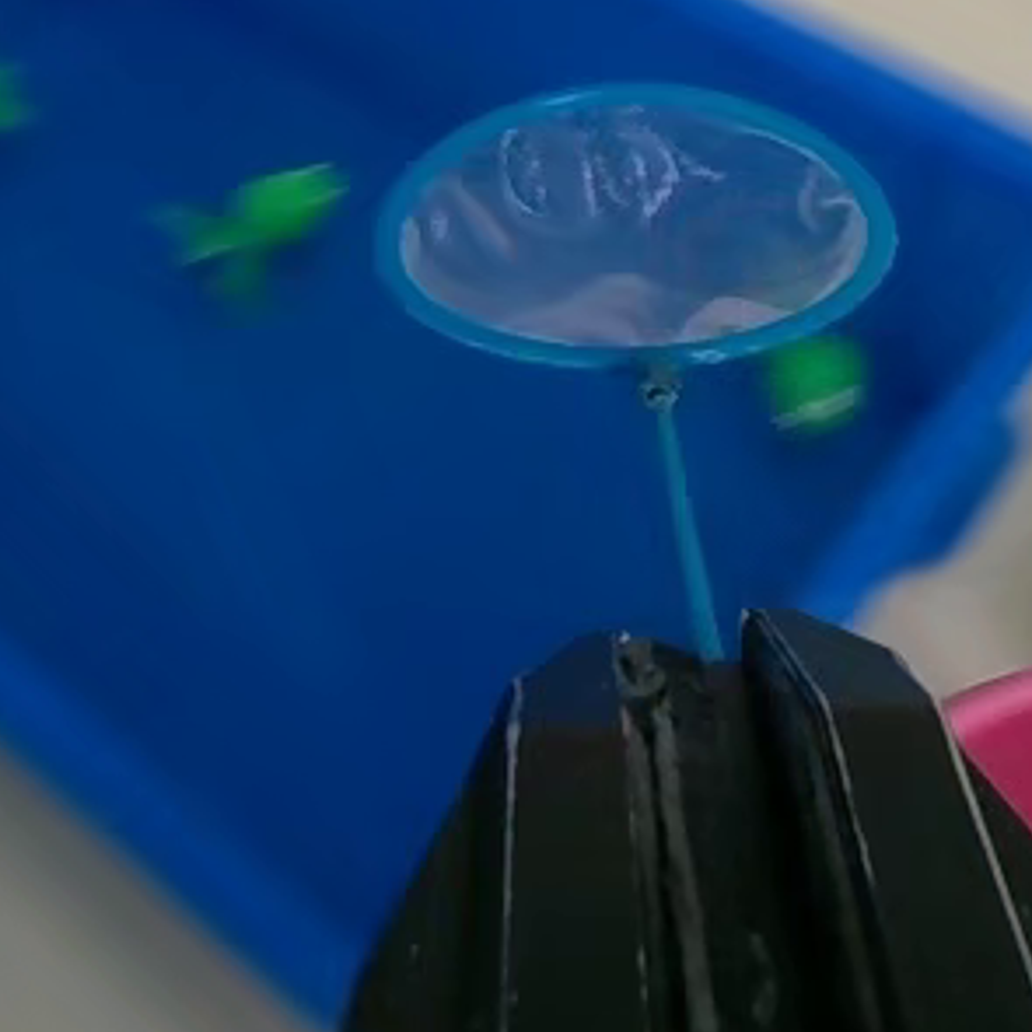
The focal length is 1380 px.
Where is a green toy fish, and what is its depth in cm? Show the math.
Pixel: (274, 211)
Opposite edges: (185, 260), (333, 207)
Apparent span = √((333 − 185)² + (260 − 207)²) = 157 px
Real span ≈ 3.6 cm
Distance from the camera = focal length × real span / apparent span = 1380 × 3.6 / 157 = 31.6 cm
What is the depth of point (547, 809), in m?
0.065
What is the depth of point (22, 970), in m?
0.251
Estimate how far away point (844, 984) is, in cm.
6.1
